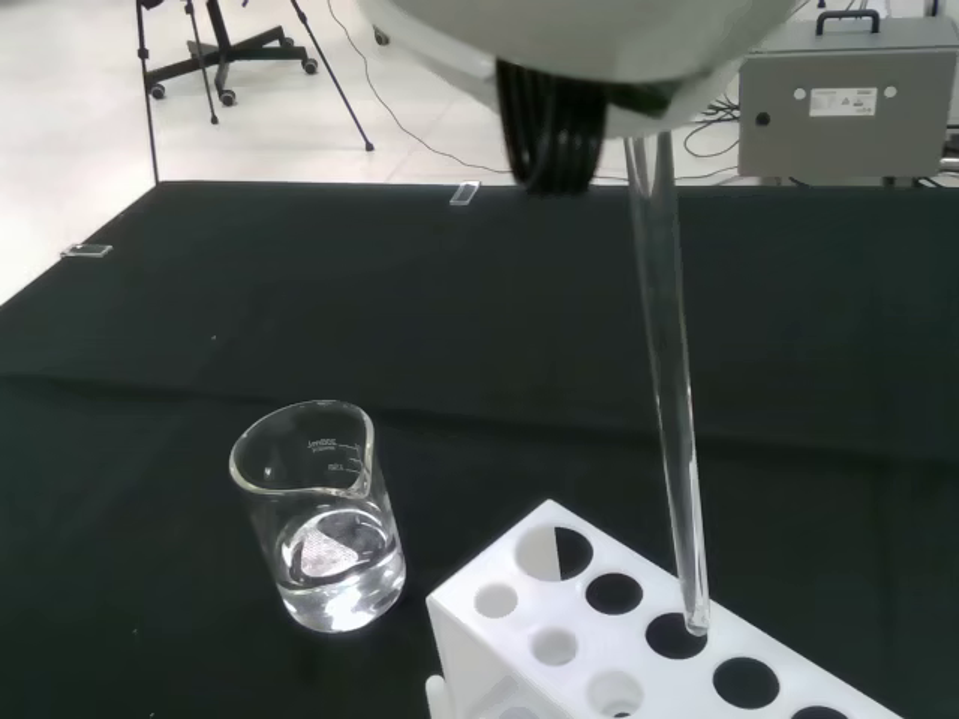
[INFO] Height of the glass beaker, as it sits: 9.9 centimetres
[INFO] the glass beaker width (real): 6.3 centimetres
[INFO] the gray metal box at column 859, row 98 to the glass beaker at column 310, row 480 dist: 195.3 centimetres
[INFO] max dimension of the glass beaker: 11.6 centimetres
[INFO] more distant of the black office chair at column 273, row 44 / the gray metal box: the black office chair
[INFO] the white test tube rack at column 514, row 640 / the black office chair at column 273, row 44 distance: 388.4 centimetres
